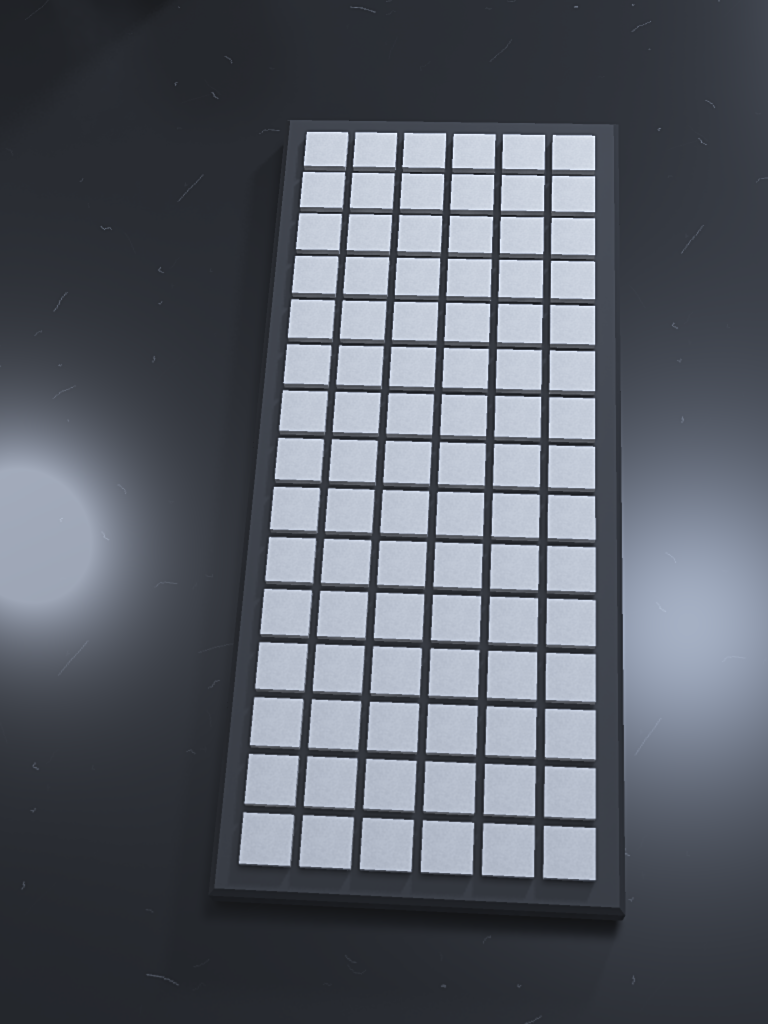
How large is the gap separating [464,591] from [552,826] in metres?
0.08

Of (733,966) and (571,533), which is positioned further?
(571,533)

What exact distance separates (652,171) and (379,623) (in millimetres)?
220

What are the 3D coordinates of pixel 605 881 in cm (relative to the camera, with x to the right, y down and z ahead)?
(6.9, 11.5, 46.9)

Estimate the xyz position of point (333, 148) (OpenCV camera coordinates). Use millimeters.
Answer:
(-19, -140, 583)

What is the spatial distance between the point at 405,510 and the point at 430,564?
21mm

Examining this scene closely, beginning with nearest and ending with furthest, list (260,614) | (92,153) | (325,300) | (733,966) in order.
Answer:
(733,966) → (260,614) → (325,300) → (92,153)

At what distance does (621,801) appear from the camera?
0.48 meters

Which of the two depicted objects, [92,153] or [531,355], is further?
[92,153]

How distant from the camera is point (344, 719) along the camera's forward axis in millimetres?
491

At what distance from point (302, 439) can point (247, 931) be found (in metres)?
0.17

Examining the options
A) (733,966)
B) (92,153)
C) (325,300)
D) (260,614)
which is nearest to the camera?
(733,966)

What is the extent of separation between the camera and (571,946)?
47.5cm

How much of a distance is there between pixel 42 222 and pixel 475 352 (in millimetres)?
185

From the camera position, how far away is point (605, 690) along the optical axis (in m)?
0.49

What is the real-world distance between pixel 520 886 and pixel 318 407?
18.0cm

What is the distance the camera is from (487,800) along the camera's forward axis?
478 mm

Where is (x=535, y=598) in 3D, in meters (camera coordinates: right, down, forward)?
(0.051, 0.029, 0.504)

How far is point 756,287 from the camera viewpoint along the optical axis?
56.8 cm

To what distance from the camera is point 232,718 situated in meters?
0.50

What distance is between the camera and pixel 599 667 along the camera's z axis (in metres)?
0.50

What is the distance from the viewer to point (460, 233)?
0.56 meters
